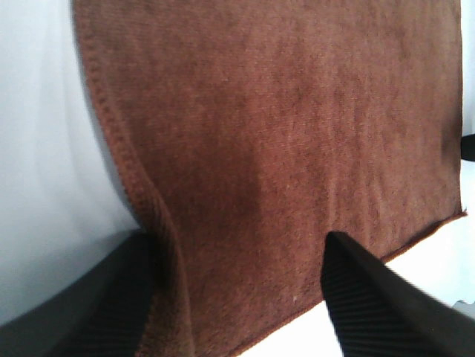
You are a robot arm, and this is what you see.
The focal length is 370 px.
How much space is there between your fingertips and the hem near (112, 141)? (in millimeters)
55
